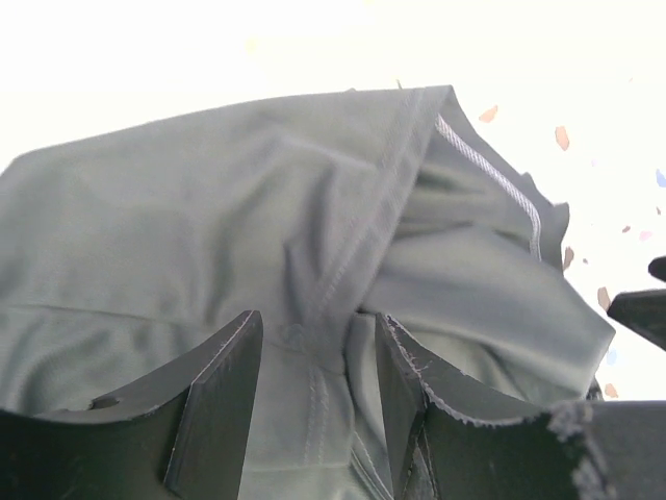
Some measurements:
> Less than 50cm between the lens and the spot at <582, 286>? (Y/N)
Y
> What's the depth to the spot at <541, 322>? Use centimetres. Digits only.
19.7
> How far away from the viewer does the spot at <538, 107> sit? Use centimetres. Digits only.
25.6
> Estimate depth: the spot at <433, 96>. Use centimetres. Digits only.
22.9
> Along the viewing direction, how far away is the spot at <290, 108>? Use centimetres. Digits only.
20.2
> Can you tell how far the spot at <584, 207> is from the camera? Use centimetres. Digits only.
27.5
